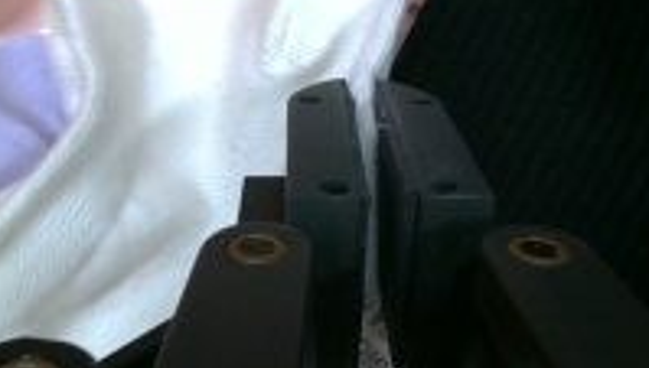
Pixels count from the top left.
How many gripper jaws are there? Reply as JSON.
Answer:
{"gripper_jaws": 2}
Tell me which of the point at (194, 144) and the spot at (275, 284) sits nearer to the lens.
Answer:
Pretty sure it's the spot at (275, 284).
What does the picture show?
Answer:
A black gripper is seen close up in front of white fabric, with a dark textured surface on the right and something lavender at the left edge.
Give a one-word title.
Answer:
Gripper
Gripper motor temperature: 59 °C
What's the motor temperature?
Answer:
The gripper motor is at 59 °C.
